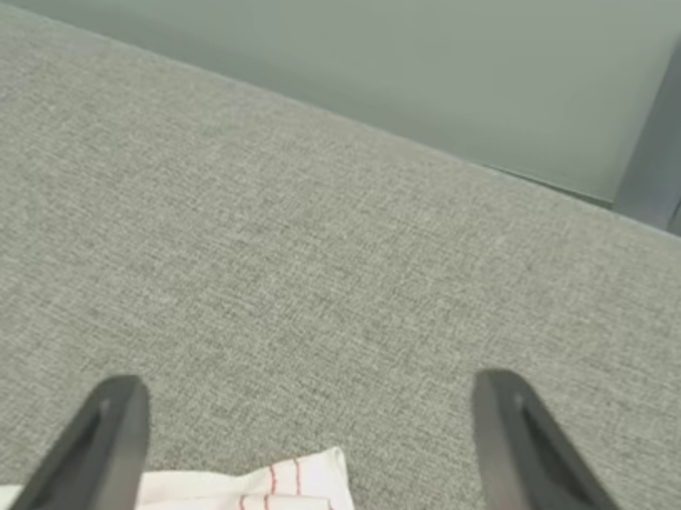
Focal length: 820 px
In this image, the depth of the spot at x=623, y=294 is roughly 0.219 meters.
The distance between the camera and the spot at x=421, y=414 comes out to 0.187 meters.
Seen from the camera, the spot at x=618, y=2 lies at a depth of 0.485 meters.
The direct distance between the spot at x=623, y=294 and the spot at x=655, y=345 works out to 0.018 meters.
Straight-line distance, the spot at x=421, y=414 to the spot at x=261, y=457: 0.038 meters.
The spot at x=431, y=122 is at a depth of 0.602 meters.
